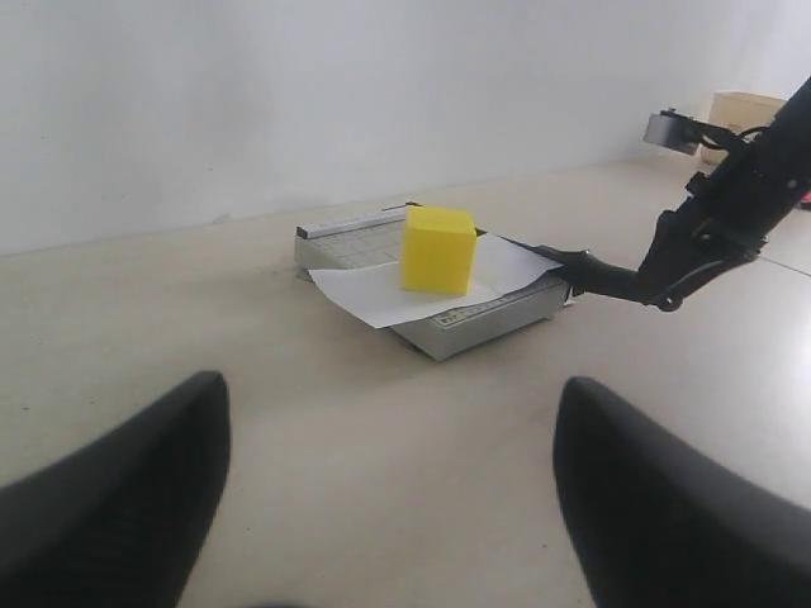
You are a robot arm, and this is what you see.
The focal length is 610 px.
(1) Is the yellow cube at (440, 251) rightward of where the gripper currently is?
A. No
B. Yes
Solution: B
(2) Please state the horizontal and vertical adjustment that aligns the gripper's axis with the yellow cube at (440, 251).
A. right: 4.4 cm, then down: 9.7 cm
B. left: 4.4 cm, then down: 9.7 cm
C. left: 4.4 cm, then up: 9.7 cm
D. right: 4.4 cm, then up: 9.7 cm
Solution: A
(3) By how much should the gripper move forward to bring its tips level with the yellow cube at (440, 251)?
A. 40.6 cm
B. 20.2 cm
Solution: A
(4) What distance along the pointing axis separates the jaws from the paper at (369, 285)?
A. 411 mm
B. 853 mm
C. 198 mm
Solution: A
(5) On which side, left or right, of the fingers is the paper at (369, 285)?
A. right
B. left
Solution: B
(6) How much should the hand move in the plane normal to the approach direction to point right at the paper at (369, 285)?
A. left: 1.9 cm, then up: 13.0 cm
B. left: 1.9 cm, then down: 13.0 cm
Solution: B
